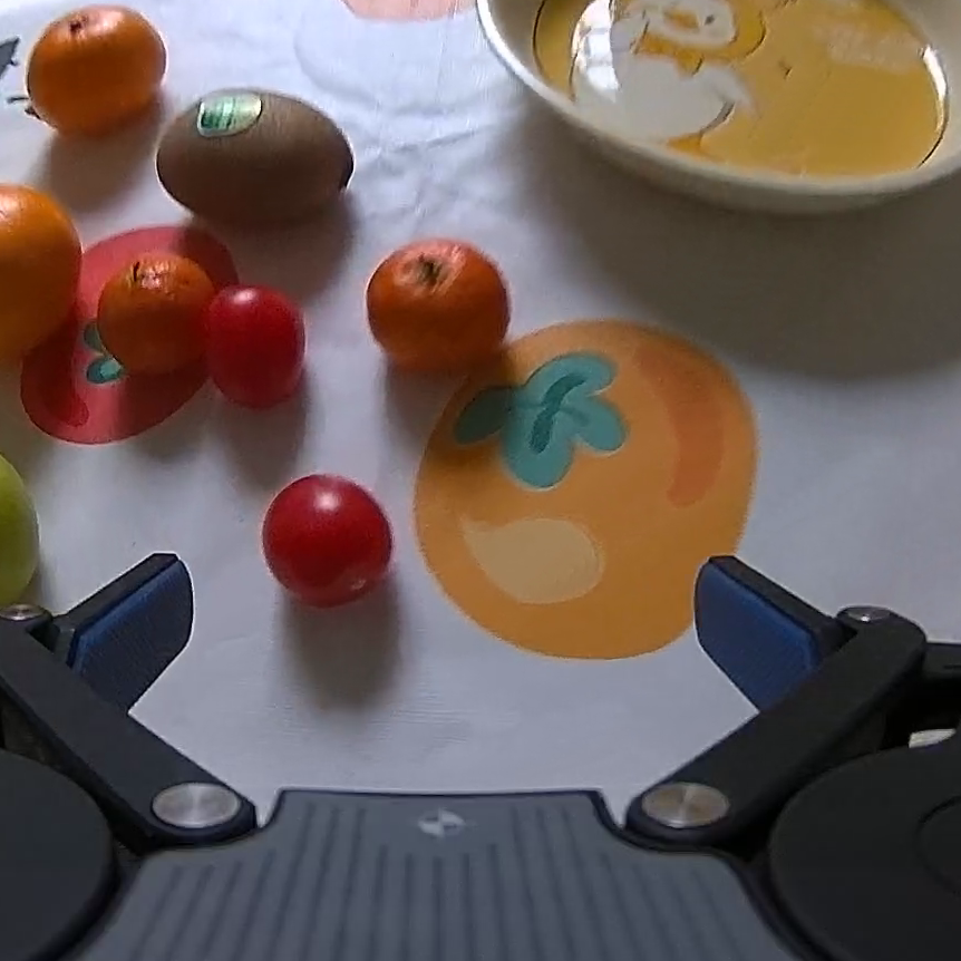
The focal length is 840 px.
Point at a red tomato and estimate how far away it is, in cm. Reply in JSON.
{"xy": [327, 539], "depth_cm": 18.7}
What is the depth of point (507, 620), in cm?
19.6
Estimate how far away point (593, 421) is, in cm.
22.1
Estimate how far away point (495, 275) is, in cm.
22.1
